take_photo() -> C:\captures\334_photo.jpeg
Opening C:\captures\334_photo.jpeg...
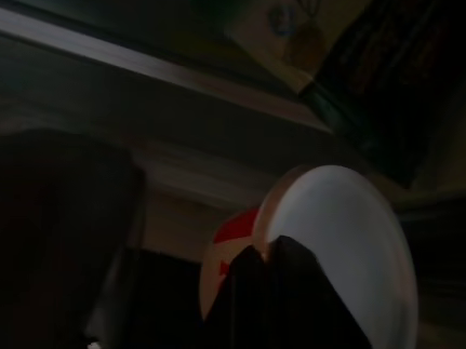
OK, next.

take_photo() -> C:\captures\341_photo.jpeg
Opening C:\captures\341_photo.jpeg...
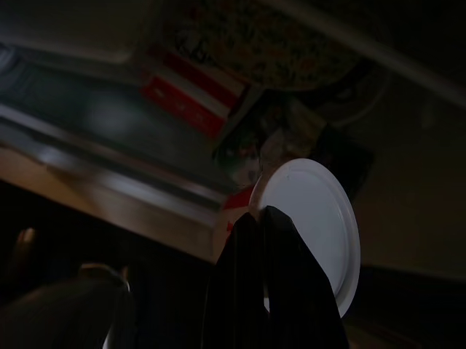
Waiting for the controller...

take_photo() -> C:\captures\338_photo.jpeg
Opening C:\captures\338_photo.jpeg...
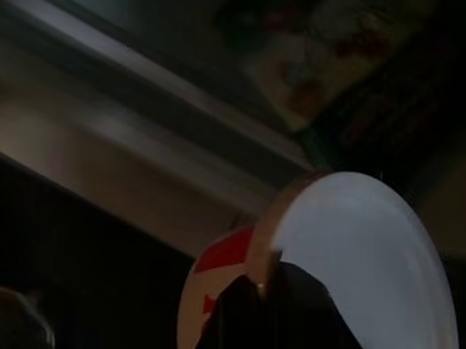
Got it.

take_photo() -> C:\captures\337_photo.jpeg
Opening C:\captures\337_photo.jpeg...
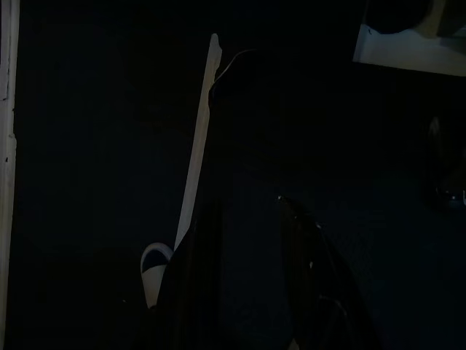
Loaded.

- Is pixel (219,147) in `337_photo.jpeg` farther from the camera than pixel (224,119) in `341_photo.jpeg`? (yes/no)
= Yes
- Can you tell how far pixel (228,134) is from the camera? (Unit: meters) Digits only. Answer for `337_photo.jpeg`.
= 0.51
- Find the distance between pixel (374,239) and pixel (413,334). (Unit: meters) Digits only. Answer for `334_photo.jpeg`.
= 0.03
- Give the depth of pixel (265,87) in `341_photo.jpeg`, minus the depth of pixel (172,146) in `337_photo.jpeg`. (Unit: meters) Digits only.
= -0.23
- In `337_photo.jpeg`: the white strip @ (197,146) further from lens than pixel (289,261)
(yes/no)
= Yes
